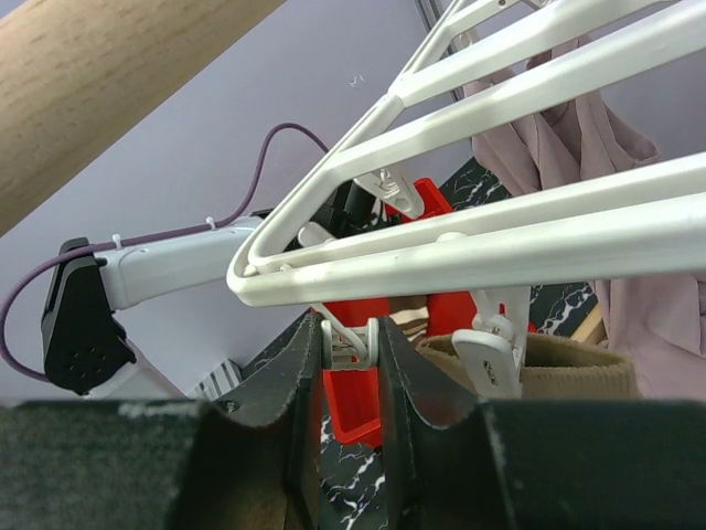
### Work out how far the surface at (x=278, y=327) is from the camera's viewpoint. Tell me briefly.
Maybe 901 millimeters.

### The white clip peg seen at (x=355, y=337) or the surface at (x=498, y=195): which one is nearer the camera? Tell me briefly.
the white clip peg seen at (x=355, y=337)

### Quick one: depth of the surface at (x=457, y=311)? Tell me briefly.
That's 682 millimeters.

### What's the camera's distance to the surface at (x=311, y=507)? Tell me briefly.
Roughly 72 millimeters.

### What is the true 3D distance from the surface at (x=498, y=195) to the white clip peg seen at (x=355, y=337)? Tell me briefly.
It's about 749 millimeters.

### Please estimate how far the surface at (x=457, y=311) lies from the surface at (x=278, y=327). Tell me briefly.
The distance is about 393 millimeters.

